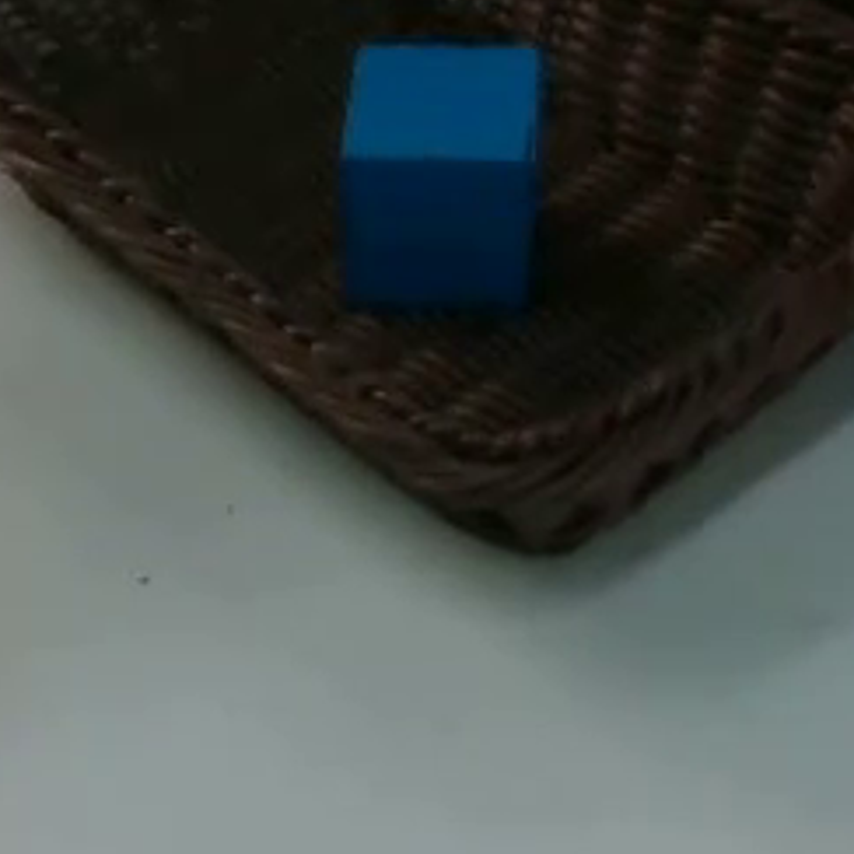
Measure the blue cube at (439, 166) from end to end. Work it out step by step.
True size ≈ 6.8 cm
Endpoints: (435, 305), (443, 46)
Size in the image = √((443 - 435)² + (305 - 46)²) = 259 px
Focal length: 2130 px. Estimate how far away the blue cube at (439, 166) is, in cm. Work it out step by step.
Distance from the camera = focal length · true size / size in the image = 2130 · 6.8 / 259 = 55.9 cm
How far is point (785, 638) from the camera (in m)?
0.512
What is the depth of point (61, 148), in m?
0.549
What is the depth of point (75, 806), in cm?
48.7
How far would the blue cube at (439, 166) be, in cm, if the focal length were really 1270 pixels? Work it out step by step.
Distance from the camera = focal length · true size / size in the image = 1270 · 6.8 / 259 = 33.3 cm
